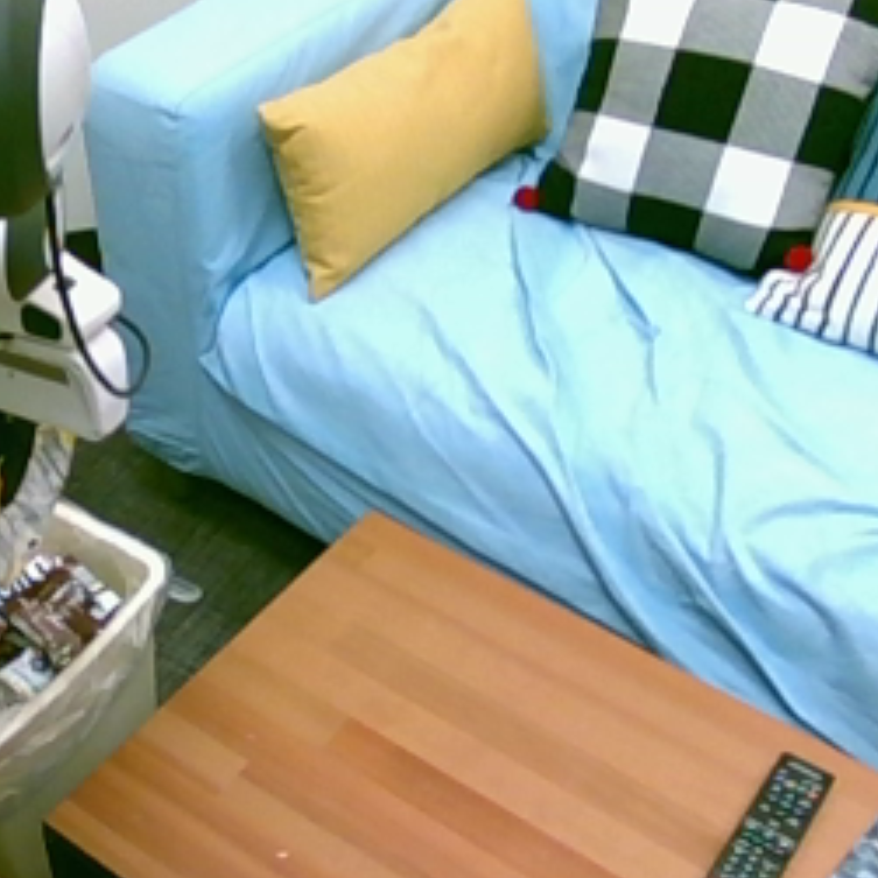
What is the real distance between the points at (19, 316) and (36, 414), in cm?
8.8
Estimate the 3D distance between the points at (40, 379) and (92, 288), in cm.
7.5
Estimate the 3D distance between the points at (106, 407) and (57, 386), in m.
0.038
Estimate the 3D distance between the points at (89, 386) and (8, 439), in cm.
11.0
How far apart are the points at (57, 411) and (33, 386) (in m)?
0.025
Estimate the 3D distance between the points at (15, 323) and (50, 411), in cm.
7.7
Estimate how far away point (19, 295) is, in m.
0.846
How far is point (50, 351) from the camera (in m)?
0.950
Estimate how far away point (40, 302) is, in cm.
93.3
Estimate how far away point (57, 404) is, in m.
0.987
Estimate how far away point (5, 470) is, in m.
1.059
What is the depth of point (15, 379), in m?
0.992
